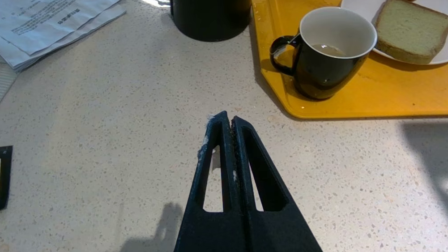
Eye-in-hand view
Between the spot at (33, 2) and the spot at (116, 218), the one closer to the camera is the spot at (116, 218).
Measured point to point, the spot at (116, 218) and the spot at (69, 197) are 67 mm apart.
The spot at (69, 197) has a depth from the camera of 332 mm.
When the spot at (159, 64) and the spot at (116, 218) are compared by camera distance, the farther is the spot at (159, 64).
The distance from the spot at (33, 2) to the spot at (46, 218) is 413 mm.
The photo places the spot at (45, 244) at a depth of 304 mm.
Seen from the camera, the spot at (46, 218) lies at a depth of 318 mm.
